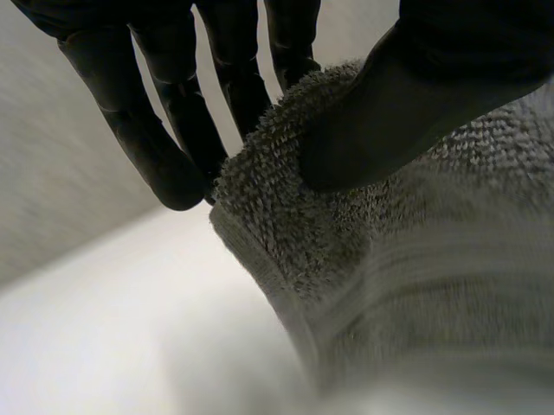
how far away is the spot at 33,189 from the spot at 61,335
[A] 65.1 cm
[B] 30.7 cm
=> B
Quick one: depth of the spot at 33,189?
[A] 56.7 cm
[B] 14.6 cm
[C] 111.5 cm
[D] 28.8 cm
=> A
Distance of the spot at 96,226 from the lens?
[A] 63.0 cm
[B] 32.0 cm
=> A
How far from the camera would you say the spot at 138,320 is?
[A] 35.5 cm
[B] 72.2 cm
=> A
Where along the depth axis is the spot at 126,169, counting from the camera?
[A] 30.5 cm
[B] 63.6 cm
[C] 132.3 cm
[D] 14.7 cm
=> B
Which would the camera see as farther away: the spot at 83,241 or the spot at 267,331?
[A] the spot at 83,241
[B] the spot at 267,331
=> A
